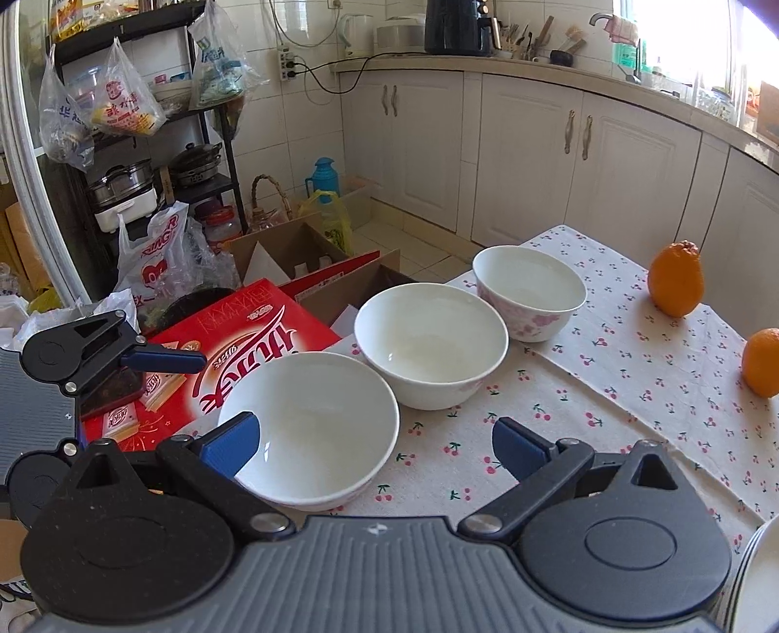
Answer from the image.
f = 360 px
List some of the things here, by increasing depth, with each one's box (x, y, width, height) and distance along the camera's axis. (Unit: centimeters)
- white bowl: [219, 352, 181, 160], 24.3 cm
- white bowl: [354, 283, 154, 127], 30.8 cm
- orange fruit: [647, 241, 57, 77], 31.3 cm
- white bowl: [473, 245, 114, 97], 34.5 cm
- red cardboard box: [84, 279, 256, 172], 56.5 cm
- white plastic bag: [92, 38, 74, 98], 70.6 cm
- brown cardboard box: [299, 250, 115, 76], 80.9 cm
- white plastic bag: [188, 0, 81, 110], 83.4 cm
- metal cooking pot: [87, 159, 66, 51], 88.7 cm
- white plastic bag: [114, 202, 79, 110], 96.2 cm
- brown cardboard box: [225, 213, 124, 67], 104.8 cm
- metal cooking pot: [168, 143, 54, 32], 114.2 cm
- black metal shelf: [174, 173, 62, 31], 119.6 cm
- white electric kettle: [338, 14, 35, 45], 124.9 cm
- blue thermos: [305, 157, 35, 47], 153.9 cm

